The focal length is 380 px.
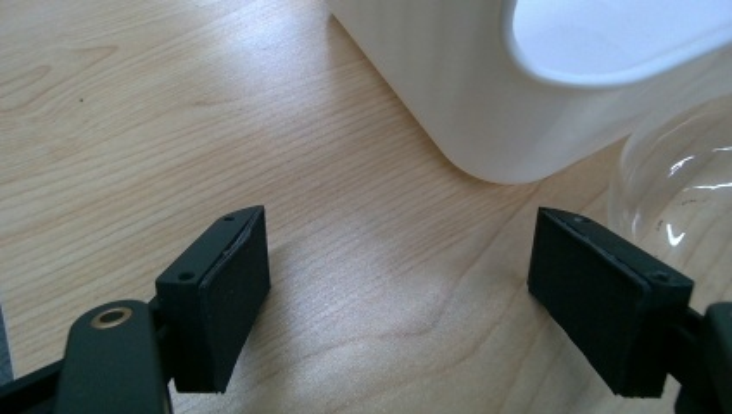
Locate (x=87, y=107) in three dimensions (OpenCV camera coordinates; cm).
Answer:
(-10.4, -3.7, 13.9)

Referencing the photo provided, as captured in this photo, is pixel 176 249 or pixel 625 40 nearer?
pixel 176 249

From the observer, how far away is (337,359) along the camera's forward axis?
0.313 feet

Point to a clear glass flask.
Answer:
(682, 185)

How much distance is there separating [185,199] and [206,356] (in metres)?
0.069

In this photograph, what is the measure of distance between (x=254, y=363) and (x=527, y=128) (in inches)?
3.45

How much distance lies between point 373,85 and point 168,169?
0.259 feet

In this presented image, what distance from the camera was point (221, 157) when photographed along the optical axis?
0.416 ft

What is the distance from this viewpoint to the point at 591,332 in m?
0.072

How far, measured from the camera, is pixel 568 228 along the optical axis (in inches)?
3.05

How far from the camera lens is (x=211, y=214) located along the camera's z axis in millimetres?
116

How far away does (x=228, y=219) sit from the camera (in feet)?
0.274

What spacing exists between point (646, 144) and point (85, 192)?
188 millimetres

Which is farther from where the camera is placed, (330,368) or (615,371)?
(330,368)

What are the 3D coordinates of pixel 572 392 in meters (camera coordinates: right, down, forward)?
(0.050, 0.045, 0.091)

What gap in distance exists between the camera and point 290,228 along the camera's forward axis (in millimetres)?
114

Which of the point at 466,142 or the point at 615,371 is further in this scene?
the point at 466,142

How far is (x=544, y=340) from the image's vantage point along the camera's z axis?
0.318 ft
